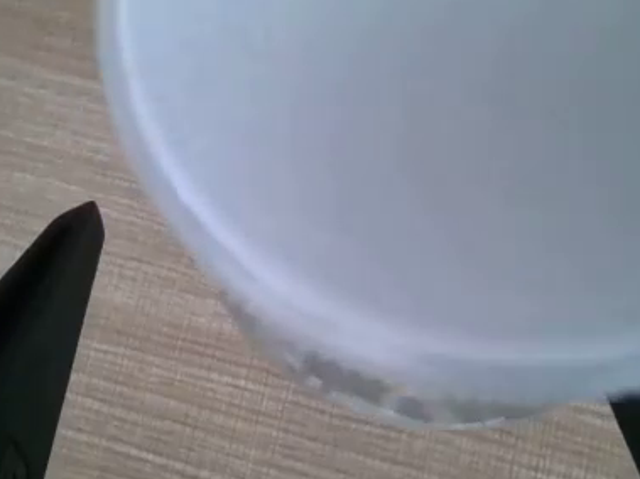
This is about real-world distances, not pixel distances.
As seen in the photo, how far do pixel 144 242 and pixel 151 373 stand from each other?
5.5 centimetres

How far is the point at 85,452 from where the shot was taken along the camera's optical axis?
213mm

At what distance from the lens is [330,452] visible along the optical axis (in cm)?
21.7

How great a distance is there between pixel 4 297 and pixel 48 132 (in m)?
0.178

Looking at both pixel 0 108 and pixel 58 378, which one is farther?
pixel 0 108

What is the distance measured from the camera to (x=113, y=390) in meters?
0.217

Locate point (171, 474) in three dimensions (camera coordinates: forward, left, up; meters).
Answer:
(0.213, 0.059, -0.093)

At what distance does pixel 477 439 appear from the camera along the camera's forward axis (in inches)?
8.65

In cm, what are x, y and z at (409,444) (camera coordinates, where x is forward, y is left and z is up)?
(21.9, -3.5, -8.0)

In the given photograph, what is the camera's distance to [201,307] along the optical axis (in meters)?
0.225

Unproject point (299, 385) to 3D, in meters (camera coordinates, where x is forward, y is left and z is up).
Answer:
(0.221, 0.008, -0.058)

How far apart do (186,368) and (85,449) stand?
52 mm

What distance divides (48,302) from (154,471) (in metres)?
0.150

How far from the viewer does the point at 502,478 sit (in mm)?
218

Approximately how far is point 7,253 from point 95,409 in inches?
3.03

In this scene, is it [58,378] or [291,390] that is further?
[291,390]

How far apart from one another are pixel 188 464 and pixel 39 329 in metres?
0.150

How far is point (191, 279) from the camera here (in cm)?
22.7

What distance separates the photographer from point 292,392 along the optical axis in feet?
0.723

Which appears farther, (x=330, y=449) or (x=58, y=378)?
(x=330, y=449)

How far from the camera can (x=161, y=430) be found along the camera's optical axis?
0.707 ft
